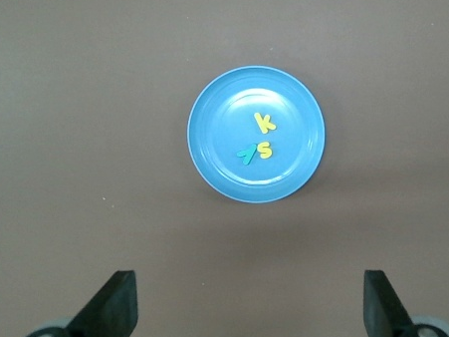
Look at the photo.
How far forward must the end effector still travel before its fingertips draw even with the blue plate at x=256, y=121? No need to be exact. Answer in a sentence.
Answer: The forward distance from the fingertips along the gripper's pointing direction to the blue plate at x=256, y=121 is 41 cm.
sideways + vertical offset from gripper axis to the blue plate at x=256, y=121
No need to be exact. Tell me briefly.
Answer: You'd move 2 cm to the left and 4 cm up.
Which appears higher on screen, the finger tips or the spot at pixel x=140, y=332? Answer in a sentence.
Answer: The finger tips are higher in the picture.
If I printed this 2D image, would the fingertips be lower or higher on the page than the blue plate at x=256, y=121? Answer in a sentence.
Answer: The fingertips are lower in the 2D image.
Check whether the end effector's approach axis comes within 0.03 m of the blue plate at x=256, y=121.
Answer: No.
